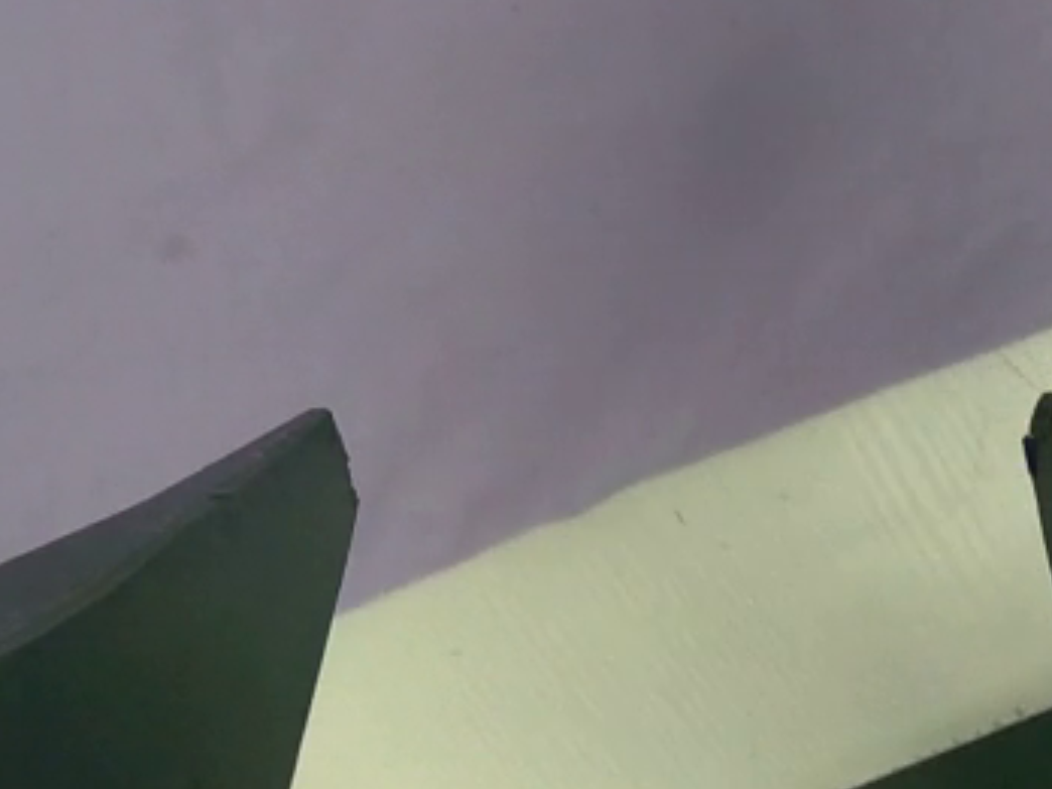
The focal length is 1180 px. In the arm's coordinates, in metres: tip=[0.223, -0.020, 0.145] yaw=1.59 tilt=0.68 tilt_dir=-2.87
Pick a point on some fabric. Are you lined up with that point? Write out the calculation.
Fabric: at (566, 13)
Where the gripper would land if lowered straight down: (809, 230)
Offset right in the image ~ -0.060 m
Offset up in the image ~ 0.050 m
Image right, in the arm's axes = (cos(yaw), sin(yaw)) = (cos(1.59), sin(1.59)) = (-0.019, 1.000)
Image up, in the arm's axes = (-sin(yaw), cos(yaw)) = (-1.000, -0.019)
Move = offset right * image right + offset up * image up = -0.060 * (-0.019, 1.000) + 0.050 * (-1.000, -0.019) = (-0.049, -0.061) m
New position = tip + move = (0.223, -0.020) + (-0.049, -0.061) = (0.174, -0.081) m
Distance to move = sqrt((-0.049)**2 + (-0.061)**2) = 0.078 m
Lined up (within 0.02 m)? 0.078 >= 0.02, so no
